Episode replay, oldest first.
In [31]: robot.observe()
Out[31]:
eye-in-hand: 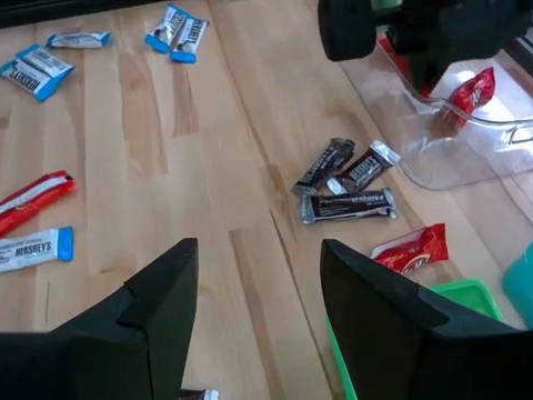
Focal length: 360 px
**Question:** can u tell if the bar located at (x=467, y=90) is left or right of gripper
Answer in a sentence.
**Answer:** I'm going with right.

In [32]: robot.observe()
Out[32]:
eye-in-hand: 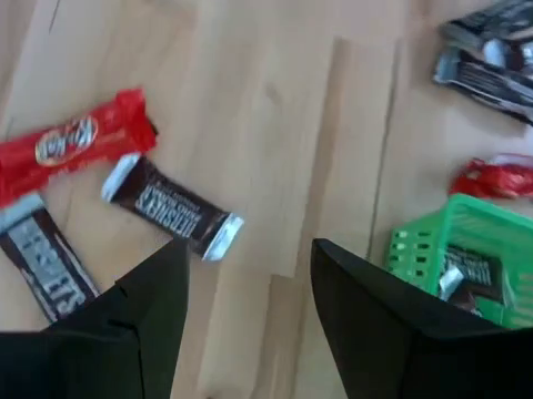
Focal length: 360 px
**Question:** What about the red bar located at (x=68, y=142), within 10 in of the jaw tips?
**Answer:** yes

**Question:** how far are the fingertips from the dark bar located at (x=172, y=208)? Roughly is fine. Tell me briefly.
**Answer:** Around 4 in, I'd say.

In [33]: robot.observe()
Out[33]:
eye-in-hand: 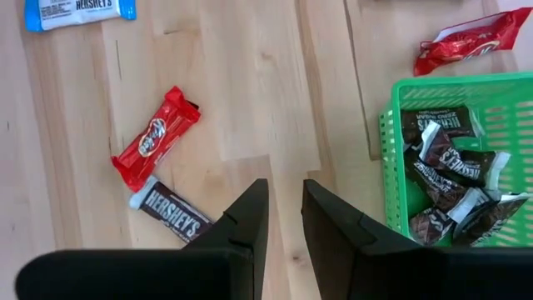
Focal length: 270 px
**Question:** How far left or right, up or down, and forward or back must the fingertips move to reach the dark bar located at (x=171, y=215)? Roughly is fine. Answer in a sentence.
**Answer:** Move the gripper 4 in left, 3 in down and 4 in forward.

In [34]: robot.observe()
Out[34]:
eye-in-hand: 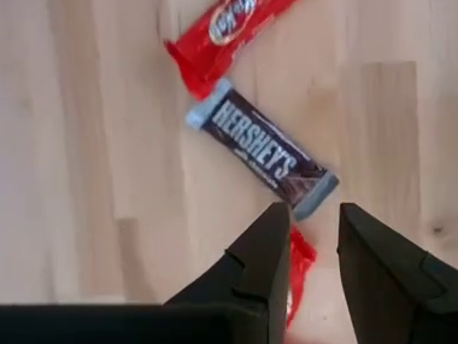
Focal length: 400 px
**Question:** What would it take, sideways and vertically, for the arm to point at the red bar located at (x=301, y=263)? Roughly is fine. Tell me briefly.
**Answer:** 0 in left and 3 in down.

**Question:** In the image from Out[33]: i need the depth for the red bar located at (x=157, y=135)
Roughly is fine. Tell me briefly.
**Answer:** Looks like 9 in.

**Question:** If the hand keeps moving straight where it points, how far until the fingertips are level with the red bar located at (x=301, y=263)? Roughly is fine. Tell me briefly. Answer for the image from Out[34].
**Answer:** 3 in along the approach axis.

